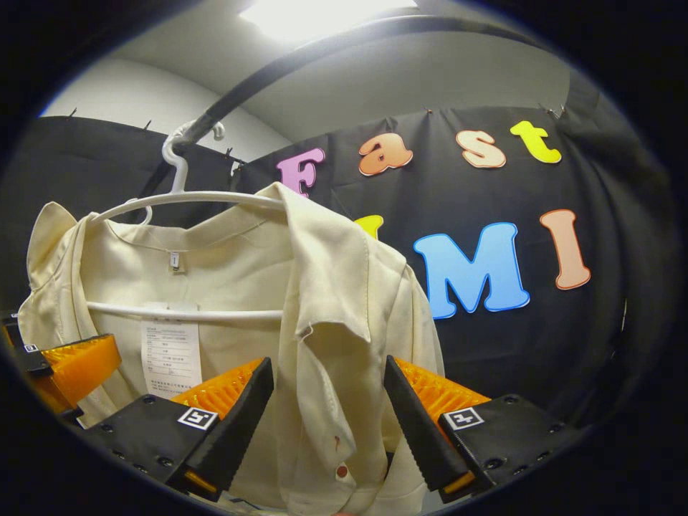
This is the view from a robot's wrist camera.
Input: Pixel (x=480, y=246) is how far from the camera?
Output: 0.601 meters
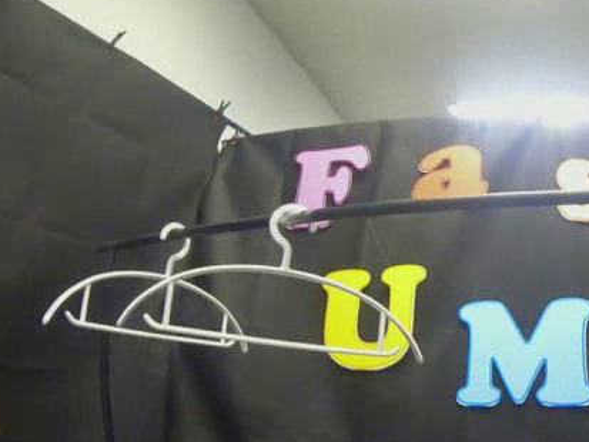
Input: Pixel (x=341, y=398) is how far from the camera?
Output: 1.046 meters
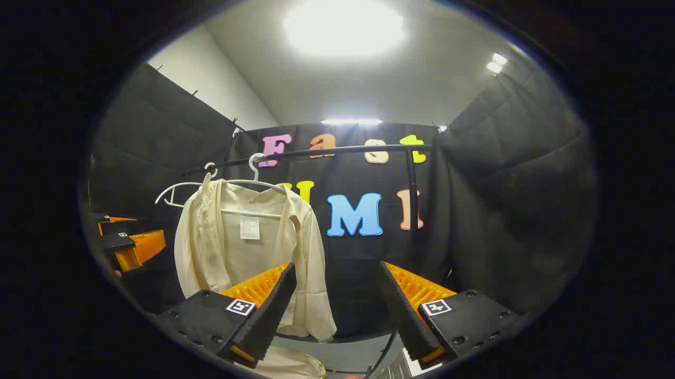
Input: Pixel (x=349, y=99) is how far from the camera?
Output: 2.345 meters
